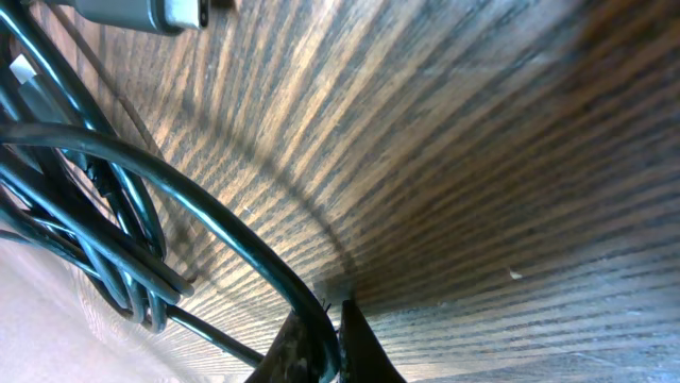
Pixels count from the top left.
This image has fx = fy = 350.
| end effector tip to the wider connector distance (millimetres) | 79 |
